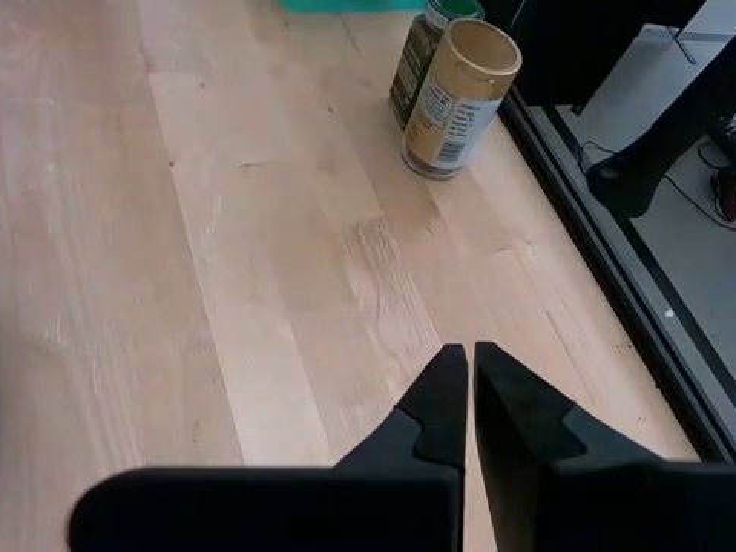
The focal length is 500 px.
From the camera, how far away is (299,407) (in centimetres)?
29.9

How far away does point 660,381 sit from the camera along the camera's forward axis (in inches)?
14.13

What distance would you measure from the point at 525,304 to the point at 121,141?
315 millimetres

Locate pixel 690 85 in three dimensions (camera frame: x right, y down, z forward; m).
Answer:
(0.927, -0.550, 1.339)

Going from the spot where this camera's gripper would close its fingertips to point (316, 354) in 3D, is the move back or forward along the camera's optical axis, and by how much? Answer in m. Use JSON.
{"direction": "forward", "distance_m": 0.211}

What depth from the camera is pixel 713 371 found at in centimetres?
143.6

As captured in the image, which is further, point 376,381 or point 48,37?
point 48,37

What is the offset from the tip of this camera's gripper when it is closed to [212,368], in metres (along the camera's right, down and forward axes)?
(-0.111, 0.035, 0.193)

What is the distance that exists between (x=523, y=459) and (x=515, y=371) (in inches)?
1.00

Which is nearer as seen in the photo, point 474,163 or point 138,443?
point 138,443

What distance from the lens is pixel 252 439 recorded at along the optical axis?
0.28 meters

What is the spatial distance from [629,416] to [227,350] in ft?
0.92

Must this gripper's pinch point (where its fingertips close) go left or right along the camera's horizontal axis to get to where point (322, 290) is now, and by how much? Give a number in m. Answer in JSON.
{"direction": "left", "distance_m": 0.051}

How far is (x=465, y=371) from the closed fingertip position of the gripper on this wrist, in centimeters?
1.9

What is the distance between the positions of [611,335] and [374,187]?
22.1 cm

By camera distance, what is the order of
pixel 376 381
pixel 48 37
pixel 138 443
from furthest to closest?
1. pixel 48 37
2. pixel 376 381
3. pixel 138 443

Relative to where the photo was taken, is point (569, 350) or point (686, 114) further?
point (686, 114)

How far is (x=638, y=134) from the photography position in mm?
1942

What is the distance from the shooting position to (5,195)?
326 millimetres

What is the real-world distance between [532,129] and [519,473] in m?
0.44

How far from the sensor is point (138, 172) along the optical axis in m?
0.36

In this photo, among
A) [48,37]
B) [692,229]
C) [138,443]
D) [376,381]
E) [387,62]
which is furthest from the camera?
[692,229]

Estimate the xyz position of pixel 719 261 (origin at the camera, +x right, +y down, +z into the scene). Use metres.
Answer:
(1.293, -0.054, 1.699)

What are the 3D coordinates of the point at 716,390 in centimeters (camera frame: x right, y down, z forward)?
(105.8, 34.7, 140.0)

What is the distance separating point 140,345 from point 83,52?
0.813ft

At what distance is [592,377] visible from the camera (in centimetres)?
35.3

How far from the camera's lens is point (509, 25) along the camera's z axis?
4.765 ft
